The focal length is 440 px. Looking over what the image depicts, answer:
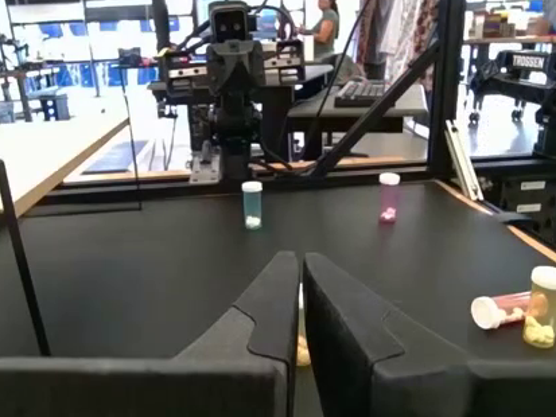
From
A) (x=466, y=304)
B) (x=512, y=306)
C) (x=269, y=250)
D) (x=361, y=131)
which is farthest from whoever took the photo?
(x=361, y=131)

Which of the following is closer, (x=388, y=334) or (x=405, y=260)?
(x=388, y=334)

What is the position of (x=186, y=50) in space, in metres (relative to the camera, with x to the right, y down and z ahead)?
(-0.119, -0.205, 0.556)

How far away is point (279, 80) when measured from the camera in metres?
0.586

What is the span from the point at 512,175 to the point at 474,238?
313 millimetres

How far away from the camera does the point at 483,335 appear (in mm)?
383

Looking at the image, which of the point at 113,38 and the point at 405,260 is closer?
the point at 405,260

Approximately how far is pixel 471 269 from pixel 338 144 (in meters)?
0.340

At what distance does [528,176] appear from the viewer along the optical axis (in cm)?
80.7

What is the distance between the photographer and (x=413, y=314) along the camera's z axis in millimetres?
415

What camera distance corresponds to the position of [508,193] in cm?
81.3

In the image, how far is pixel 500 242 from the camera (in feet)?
1.799

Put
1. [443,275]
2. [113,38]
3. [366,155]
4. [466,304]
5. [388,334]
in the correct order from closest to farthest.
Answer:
1. [388,334]
2. [466,304]
3. [443,275]
4. [366,155]
5. [113,38]

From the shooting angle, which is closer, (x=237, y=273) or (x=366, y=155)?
(x=237, y=273)

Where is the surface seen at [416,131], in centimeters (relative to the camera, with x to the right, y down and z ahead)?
(34.7, -19.5, 111.2)

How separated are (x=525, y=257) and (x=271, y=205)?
354 mm

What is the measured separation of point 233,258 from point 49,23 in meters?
4.299

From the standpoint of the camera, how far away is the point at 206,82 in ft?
1.869

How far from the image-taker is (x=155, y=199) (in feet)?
2.408

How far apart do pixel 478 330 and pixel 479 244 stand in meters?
0.188

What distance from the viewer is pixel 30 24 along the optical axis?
3.830 meters

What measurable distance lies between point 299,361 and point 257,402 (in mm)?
328

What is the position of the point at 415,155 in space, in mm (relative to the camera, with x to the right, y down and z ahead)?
(295, -115, 955)
